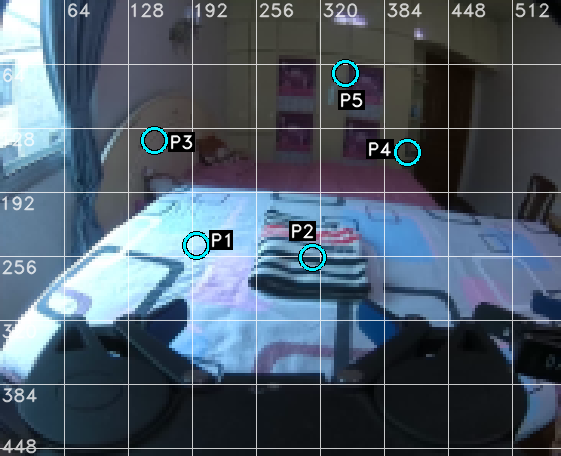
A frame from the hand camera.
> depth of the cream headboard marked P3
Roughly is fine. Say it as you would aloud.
One hundred thirty-nine centimetres.
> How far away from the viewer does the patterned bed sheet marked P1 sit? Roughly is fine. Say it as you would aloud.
Sixty centimetres.
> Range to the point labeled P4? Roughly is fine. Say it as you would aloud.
Two hundred eighty-seven centimetres.
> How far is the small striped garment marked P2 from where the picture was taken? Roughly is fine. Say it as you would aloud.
Forty-eight centimetres.
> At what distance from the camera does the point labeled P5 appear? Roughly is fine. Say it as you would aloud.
Two hundred twenty-seven centimetres.
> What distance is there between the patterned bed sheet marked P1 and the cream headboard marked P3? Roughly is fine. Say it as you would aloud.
One hundred fourteen centimetres.
